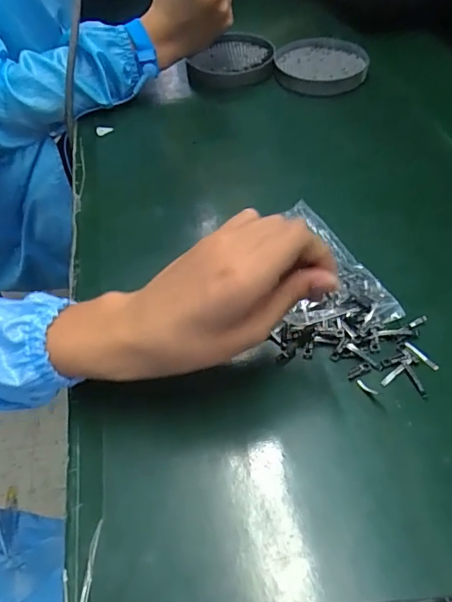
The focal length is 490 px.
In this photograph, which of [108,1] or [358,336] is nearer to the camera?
[358,336]

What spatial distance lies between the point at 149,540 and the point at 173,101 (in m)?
0.522

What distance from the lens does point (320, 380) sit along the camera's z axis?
334 mm

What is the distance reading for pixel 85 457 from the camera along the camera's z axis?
0.992 ft

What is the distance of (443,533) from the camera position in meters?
0.263

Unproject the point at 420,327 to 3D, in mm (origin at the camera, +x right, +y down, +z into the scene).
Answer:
(142, 20, 355)

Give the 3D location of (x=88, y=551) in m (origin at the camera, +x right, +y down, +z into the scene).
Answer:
(-0.074, 0.137, 0.268)

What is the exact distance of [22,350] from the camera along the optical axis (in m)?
0.297

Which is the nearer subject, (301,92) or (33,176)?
(301,92)

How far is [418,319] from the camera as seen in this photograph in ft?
1.167

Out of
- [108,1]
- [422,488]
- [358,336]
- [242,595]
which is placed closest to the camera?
[242,595]

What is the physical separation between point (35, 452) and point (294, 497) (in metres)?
0.979

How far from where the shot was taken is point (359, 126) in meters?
0.539

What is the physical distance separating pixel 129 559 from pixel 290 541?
8.8 centimetres

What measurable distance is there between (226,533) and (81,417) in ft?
0.388

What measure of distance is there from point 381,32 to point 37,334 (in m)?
0.702

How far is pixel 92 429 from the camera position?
1.033 ft

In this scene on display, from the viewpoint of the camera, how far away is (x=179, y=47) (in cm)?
57.7

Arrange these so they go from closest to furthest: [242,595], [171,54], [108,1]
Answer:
[242,595] < [171,54] < [108,1]

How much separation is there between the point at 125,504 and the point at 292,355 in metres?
0.145

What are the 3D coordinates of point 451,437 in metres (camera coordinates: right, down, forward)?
(0.139, 0.084, 0.299)

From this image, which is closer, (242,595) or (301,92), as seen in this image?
(242,595)

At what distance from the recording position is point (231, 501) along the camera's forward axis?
0.282 meters
